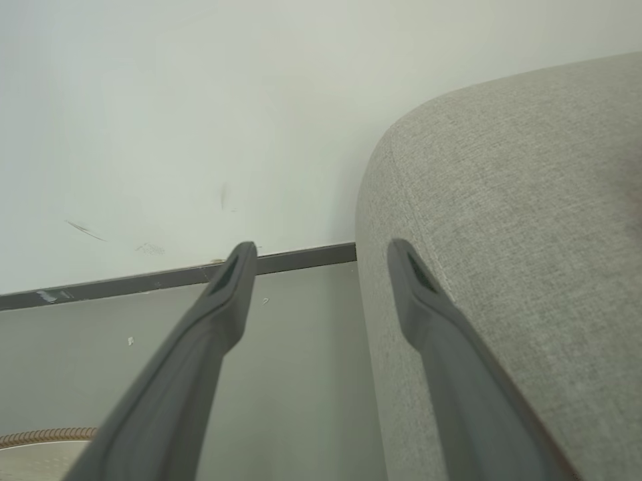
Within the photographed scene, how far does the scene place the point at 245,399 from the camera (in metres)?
0.46

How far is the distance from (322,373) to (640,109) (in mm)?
419

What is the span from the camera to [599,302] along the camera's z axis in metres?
0.12

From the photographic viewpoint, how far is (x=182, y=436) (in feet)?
0.20

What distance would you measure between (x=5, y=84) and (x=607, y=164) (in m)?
0.55

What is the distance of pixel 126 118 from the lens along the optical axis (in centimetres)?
39.0

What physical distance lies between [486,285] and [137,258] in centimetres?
58.5

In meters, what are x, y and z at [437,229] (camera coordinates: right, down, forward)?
(0.061, -0.006, 0.176)

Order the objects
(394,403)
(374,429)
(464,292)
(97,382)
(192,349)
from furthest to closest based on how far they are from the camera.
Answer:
(97,382), (374,429), (394,403), (464,292), (192,349)

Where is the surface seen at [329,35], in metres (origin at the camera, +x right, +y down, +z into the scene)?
(0.009, -0.207, 0.335)

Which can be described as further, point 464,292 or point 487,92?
point 487,92

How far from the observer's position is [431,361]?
79 millimetres

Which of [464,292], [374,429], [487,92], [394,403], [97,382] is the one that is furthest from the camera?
[97,382]

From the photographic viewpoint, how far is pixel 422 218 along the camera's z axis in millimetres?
188

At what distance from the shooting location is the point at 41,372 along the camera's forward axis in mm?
543

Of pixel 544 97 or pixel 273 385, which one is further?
pixel 273 385

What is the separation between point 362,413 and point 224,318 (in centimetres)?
39.9

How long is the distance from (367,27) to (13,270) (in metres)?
0.73

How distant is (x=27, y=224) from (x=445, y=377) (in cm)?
66.5

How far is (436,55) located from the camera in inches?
13.84

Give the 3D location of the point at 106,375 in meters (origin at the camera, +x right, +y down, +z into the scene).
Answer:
(-0.346, 0.220, 0.518)

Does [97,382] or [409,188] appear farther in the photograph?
[97,382]

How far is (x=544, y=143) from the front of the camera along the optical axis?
0.18 m
